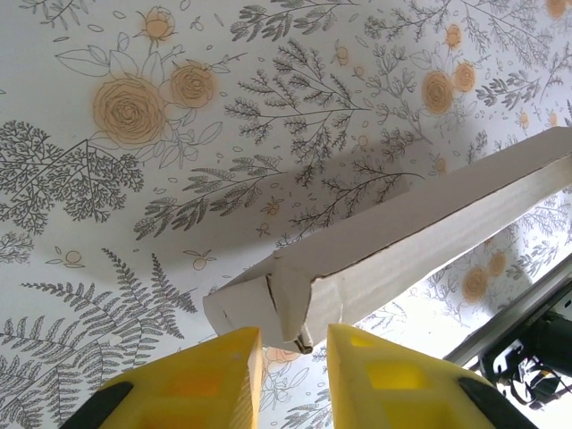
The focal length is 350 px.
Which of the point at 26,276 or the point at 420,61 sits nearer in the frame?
the point at 26,276

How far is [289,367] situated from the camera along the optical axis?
0.895 feet

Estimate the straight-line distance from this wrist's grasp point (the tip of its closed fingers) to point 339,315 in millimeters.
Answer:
36

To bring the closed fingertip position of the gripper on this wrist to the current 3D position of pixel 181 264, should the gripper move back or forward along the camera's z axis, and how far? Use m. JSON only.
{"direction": "forward", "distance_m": 0.134}

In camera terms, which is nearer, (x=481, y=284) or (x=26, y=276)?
(x=26, y=276)

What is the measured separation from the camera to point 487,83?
34.7cm

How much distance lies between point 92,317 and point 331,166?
0.192 m

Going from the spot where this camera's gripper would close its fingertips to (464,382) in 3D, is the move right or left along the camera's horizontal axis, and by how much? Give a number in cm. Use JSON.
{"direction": "right", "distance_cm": 3.0}

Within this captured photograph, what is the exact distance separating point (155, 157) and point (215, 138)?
0.132 ft

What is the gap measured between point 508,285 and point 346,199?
0.253 metres

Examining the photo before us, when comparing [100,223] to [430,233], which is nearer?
[430,233]

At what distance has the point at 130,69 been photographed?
204 millimetres

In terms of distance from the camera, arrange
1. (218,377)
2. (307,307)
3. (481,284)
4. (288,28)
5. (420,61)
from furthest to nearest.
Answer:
1. (481,284)
2. (420,61)
3. (288,28)
4. (307,307)
5. (218,377)

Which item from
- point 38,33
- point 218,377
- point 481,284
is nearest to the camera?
point 218,377

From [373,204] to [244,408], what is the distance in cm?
23.8

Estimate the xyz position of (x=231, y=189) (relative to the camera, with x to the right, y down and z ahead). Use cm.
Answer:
(-4.0, -1.8, 23.8)

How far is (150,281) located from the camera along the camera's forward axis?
22.0 centimetres

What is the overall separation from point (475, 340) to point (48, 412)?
0.386 meters

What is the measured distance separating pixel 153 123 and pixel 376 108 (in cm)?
17.6

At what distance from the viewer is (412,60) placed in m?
0.300

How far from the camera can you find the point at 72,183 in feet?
0.643

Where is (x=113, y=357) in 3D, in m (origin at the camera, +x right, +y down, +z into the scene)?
(-0.109, 0.089, 0.214)

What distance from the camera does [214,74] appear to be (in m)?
0.226

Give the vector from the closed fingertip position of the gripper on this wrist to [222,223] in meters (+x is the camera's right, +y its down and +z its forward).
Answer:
(-0.047, -0.028, 0.144)

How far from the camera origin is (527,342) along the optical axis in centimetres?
41.2

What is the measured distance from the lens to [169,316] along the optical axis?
0.746ft

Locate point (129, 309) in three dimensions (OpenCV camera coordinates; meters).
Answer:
(-0.100, 0.059, 0.216)
